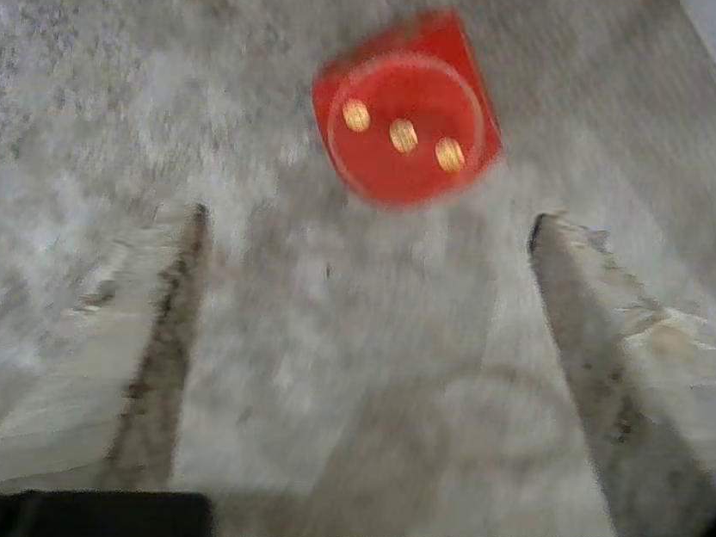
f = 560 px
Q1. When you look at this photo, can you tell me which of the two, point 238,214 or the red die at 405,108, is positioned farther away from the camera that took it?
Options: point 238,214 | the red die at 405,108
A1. point 238,214

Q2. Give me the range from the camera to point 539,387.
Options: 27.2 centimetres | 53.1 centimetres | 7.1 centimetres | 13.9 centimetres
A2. 27.2 centimetres

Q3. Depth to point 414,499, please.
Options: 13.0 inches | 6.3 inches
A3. 13.0 inches

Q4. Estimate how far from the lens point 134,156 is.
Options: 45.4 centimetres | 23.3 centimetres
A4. 23.3 centimetres

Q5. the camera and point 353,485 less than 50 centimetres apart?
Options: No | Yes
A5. Yes

